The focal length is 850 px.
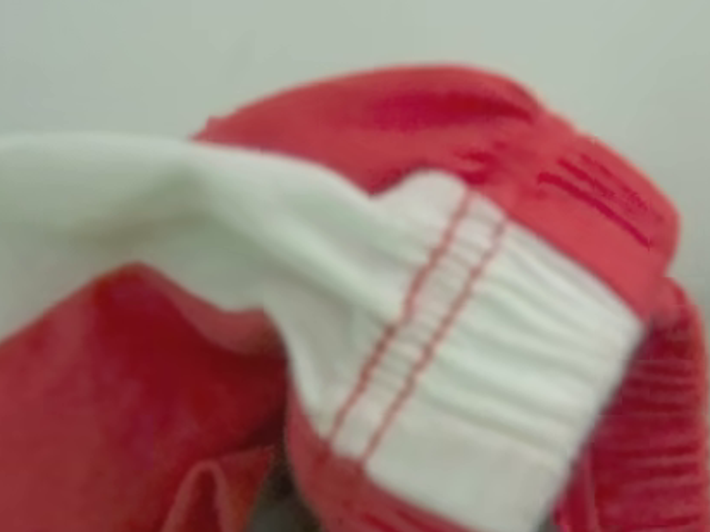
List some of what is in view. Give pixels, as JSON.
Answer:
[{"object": "clothing", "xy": [64, 469]}]

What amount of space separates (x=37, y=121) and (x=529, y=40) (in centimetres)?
47.4

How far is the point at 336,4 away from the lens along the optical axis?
71.7cm

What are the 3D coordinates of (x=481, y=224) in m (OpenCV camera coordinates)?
(0.011, -0.004, 0.074)

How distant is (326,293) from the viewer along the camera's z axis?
76mm

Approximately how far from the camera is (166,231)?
8.8 centimetres

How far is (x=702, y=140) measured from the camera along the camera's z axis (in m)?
1.045

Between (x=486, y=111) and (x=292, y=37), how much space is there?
0.651 meters

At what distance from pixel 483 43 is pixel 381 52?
11.4 centimetres

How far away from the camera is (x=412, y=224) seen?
75mm

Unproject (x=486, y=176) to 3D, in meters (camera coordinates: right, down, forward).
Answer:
(0.012, -0.008, 0.079)

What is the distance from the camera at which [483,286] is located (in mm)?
72

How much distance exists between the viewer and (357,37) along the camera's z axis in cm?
74.1

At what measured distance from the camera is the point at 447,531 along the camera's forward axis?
69 millimetres
